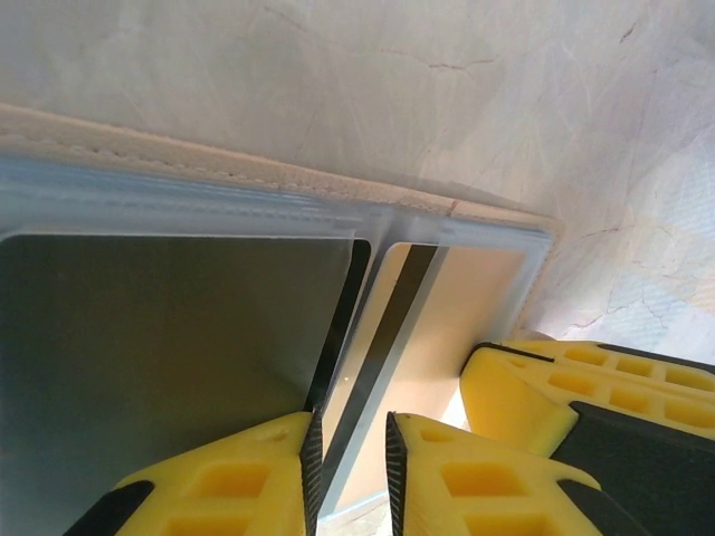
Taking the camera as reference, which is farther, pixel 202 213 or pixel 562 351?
pixel 562 351

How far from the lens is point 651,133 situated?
14.0 cm

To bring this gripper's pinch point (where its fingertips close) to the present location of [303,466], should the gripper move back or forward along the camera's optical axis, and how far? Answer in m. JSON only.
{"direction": "back", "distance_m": 0.021}

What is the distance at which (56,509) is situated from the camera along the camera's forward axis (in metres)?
0.07

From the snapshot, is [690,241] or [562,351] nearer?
[562,351]

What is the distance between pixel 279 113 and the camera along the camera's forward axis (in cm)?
6.8

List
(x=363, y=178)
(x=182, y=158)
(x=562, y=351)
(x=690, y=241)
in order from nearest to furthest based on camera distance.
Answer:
(x=182, y=158)
(x=363, y=178)
(x=562, y=351)
(x=690, y=241)

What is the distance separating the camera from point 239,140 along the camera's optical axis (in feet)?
0.22

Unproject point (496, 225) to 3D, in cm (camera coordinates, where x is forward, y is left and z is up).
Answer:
(11.5, -3.8, 1.2)

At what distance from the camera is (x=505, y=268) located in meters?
0.12

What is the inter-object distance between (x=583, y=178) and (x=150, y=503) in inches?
5.25

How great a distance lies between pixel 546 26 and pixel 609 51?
0.03 m

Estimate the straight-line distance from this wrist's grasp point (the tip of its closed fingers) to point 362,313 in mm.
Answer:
26

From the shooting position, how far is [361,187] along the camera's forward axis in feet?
0.28

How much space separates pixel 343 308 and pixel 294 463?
3.1 centimetres

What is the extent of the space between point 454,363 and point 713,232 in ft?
0.67

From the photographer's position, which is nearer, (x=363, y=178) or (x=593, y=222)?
(x=363, y=178)

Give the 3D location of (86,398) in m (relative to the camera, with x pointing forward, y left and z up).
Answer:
(0.066, 0.040, -0.019)

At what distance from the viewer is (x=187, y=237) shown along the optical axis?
0.215 ft

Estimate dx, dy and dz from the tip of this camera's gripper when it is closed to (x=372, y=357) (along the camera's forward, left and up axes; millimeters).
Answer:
(8, -4, 15)

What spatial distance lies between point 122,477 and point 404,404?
0.07 meters

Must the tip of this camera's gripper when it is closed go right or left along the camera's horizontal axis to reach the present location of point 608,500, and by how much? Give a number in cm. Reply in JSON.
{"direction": "right", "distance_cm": 3.3}

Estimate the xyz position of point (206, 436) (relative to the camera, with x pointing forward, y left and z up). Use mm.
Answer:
(82, 27, -31)

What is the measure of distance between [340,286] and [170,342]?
32 mm

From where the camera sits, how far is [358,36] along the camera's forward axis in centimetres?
6.9

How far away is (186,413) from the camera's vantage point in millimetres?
77

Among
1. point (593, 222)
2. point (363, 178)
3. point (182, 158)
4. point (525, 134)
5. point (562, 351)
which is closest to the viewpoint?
point (182, 158)
